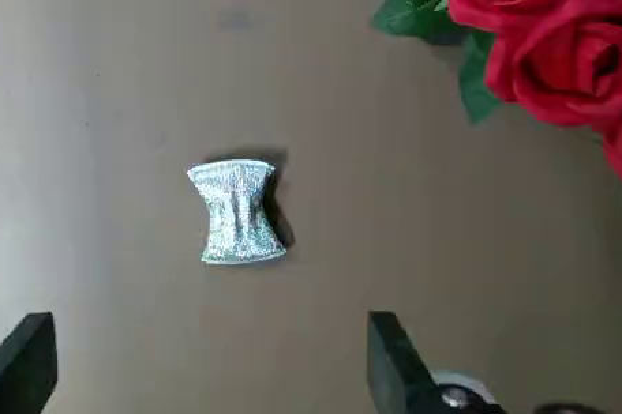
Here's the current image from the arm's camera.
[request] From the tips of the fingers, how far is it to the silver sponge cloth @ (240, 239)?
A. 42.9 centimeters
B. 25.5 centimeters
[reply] A
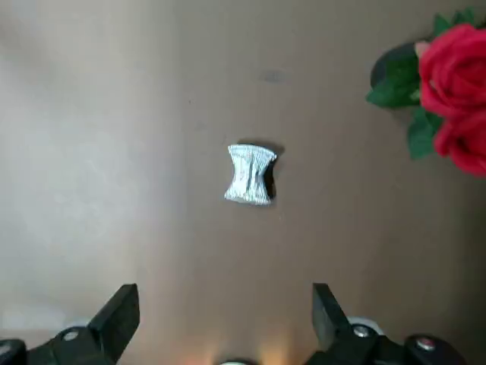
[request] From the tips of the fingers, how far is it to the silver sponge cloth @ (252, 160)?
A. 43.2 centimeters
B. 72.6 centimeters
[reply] A
